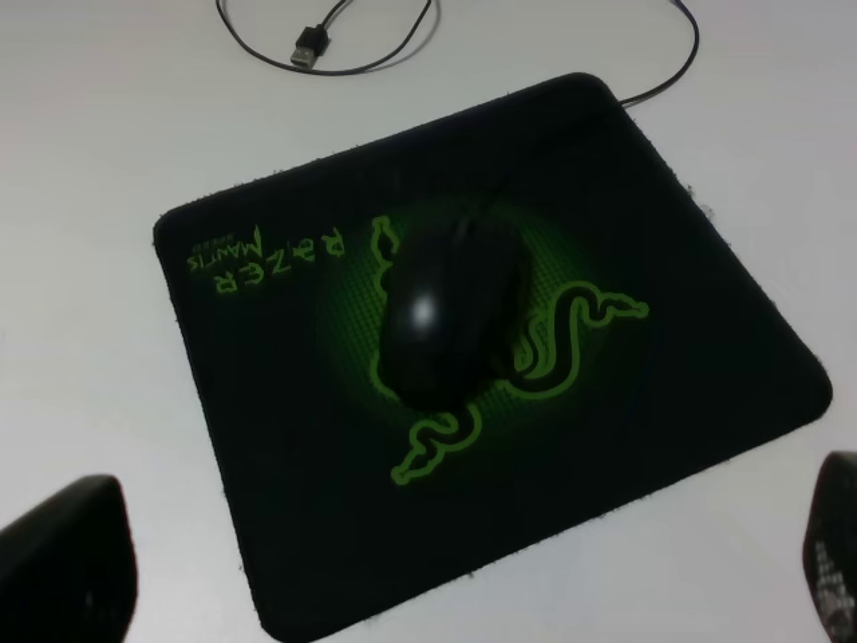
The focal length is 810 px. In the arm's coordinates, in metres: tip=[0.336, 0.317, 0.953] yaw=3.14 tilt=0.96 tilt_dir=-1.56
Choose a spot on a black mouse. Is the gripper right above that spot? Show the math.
Black mouse: pixel (449, 312)
Going straight down, the gripper lands: below the image
Gap right in the image ≈ 0.000 m
Gap up in the image ≈ 0.159 m
Image right, in the arm's axes = (cos(yaw), sin(yaw)) = (cos(3.14), sin(3.14)) = (-1.000, 0.002)
Image up, in the arm's axes = (-sin(yaw), cos(yaw)) = (-0.002, -1.000)
Move = gap right × image right + gap up × image up = 0.000 × (-1.000, 0.002) + 0.159 × (-0.002, -1.000) = (0.000, -0.159) m
Target = tip + move = (0.336, 0.317) + (0.000, -0.159) = (0.336, 0.158) m
Distance to move = √(0.000² + (-0.159)²) = 0.159 m
Lined up (within 0.02 m)? 0.159 ≥ 0.02, so no
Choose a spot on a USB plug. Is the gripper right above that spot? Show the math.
USB plug: pixel (309, 47)
Going straight down, the gripper lands: below the image
Gap right in the image ≈ -0.085 m
Gap up in the image ≈ 0.379 m
Image right, in the arm's axes = (cos(yaw), sin(yaw)) = (cos(3.14), sin(3.14)) = (-1.000, 0.002)
Image up, in the arm's axes = (-sin(yaw), cos(yaw)) = (-0.002, -1.000)
Move = gap right × image right + gap up × image up = -0.085 × (-1.000, 0.002) + 0.379 × (-0.002, -1.000) = (0.084, -0.379) m
Target = tip + move = (0.336, 0.317) + (0.084, -0.379) = (0.420, -0.062) m
Distance to move = √(0.084² + (-0.379)²) = 0.388 m
Lined up (within 0.02 m)? 0.388 ≥ 0.02, so no
